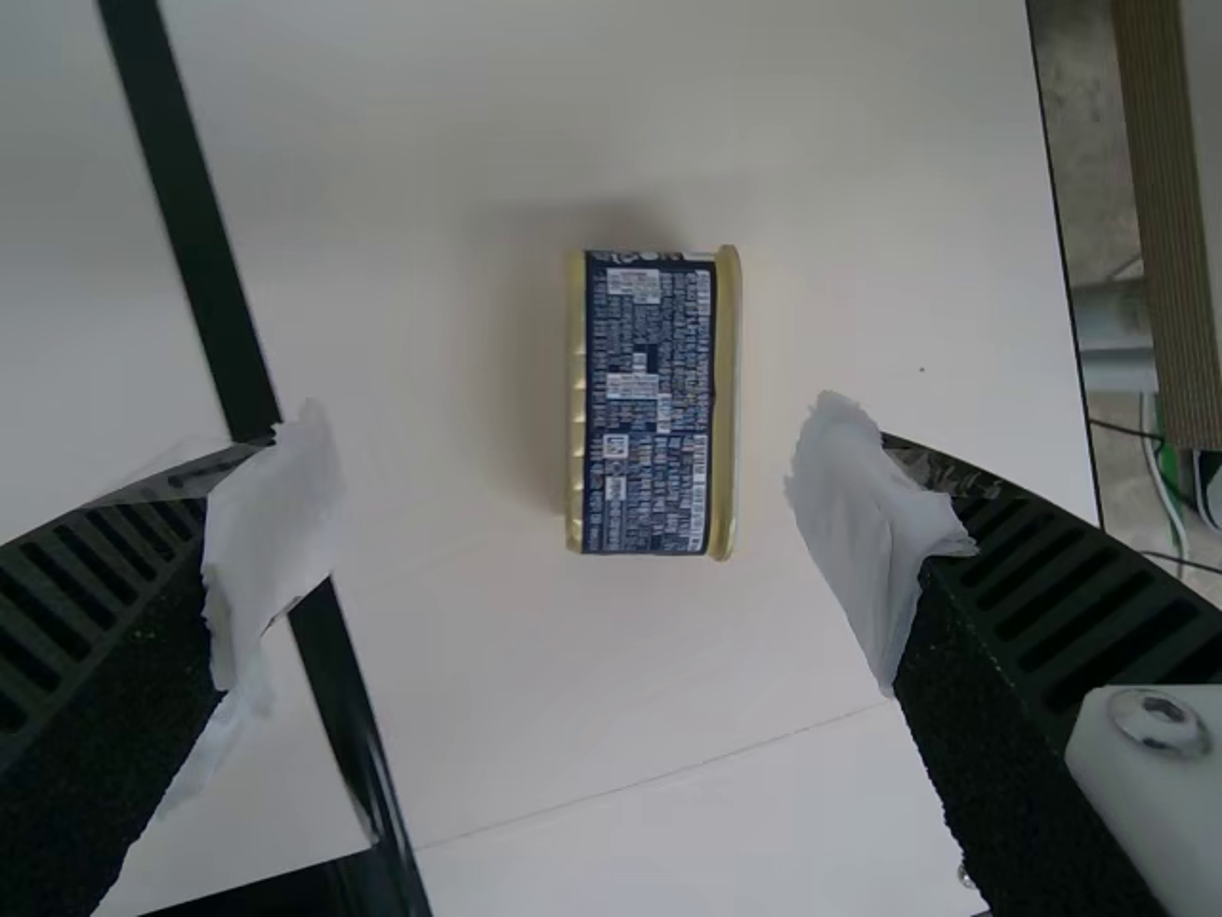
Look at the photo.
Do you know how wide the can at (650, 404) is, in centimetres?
4.8 centimetres or so.
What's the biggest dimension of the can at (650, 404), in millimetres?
I'd guess 88 millimetres.
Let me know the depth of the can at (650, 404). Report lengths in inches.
It's roughly 8.5 inches from the lens.
